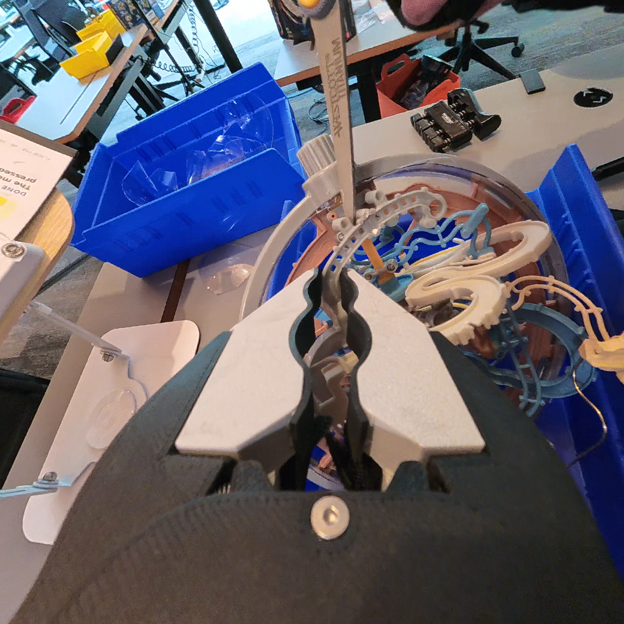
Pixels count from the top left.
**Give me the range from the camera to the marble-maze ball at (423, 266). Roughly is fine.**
Around 0.15 m.

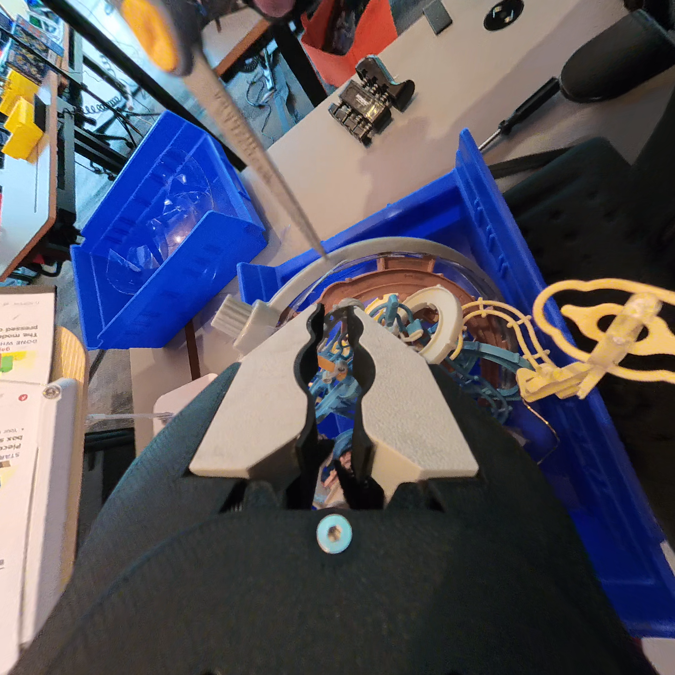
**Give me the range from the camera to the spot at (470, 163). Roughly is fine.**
Around 0.19 m.

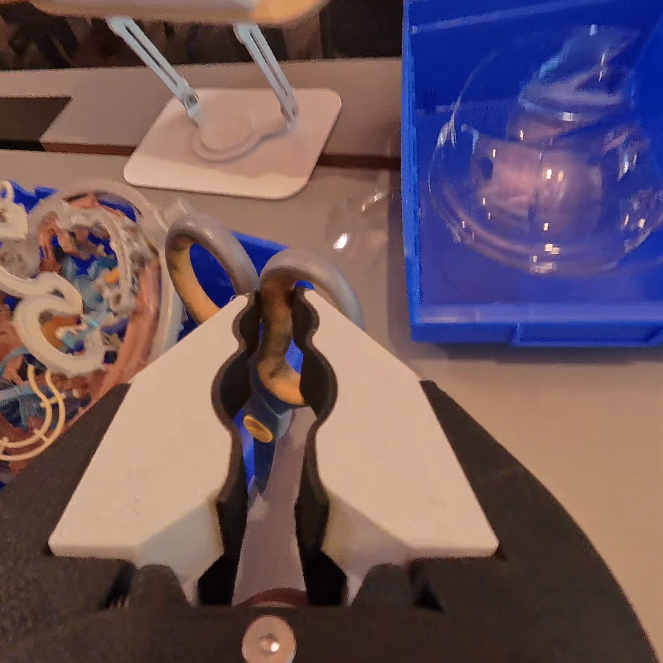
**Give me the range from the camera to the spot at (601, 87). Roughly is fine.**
Around 0.39 m.

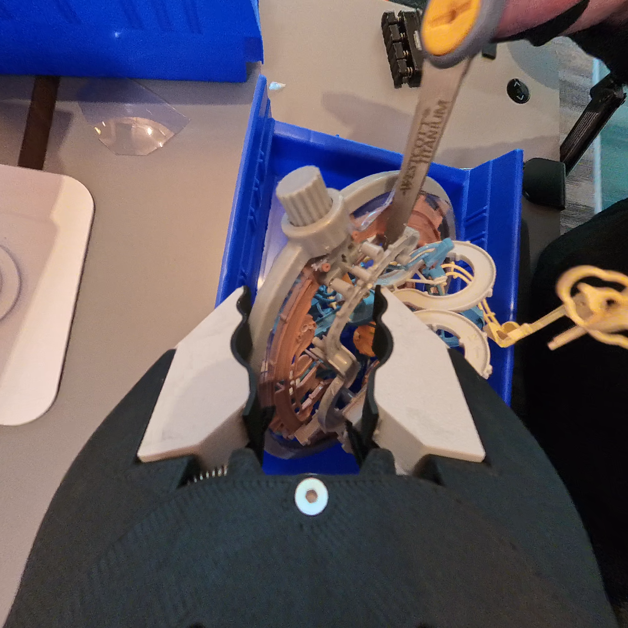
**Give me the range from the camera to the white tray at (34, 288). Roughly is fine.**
Around 0.24 m.

